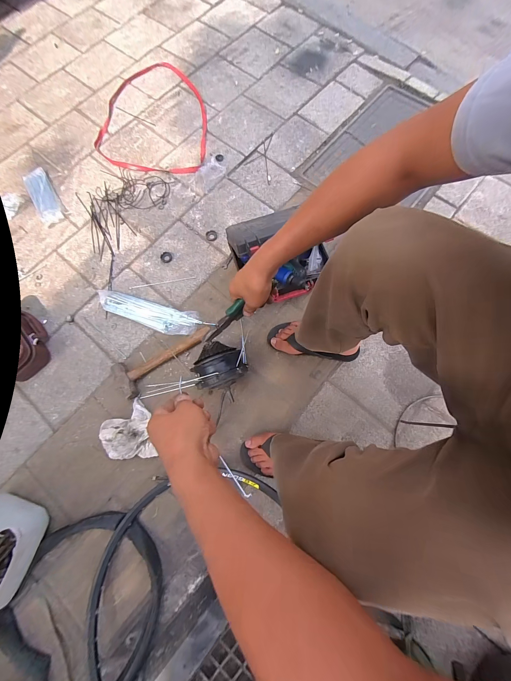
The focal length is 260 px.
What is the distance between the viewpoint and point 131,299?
82.9cm

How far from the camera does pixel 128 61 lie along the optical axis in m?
1.101

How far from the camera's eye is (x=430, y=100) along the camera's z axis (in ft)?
3.438

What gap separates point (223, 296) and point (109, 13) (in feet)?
4.664

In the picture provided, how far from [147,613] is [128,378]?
0.567 meters

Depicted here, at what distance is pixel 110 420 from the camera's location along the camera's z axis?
727 mm

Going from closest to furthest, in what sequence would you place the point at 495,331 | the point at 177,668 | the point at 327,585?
the point at 327,585, the point at 495,331, the point at 177,668

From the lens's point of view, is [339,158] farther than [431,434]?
Yes

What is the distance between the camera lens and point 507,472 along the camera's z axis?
28.7 centimetres

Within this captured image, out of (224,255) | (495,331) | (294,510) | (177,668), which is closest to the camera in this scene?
(294,510)

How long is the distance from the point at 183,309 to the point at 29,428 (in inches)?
21.56

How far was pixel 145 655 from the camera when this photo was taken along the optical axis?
1.976 feet

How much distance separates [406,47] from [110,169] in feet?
4.489

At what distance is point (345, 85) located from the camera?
3.523ft

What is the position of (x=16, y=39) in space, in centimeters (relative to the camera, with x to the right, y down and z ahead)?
(-102.3, -128.8, 112.1)

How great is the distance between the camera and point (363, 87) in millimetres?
1087

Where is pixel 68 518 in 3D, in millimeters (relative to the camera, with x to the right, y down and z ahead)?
(-484, 461, 678)

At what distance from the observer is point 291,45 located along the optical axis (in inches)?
44.63

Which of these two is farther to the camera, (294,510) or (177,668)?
(177,668)

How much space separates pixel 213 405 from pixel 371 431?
45.6cm

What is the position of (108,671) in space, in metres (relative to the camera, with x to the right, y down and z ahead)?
(-0.334, 0.752, 0.596)

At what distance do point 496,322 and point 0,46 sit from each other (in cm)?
201.3

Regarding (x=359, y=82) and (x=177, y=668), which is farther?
(x=359, y=82)
